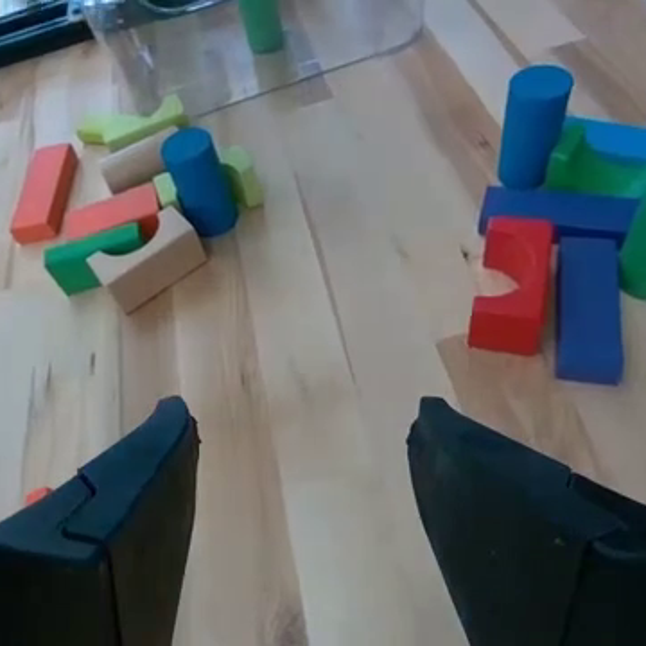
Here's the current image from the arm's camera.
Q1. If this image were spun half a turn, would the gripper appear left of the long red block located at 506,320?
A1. no

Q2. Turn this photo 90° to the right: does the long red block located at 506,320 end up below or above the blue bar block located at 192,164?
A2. below

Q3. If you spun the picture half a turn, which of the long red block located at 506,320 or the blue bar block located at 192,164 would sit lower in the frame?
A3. the blue bar block

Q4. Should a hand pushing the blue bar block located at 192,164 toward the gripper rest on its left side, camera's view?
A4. yes

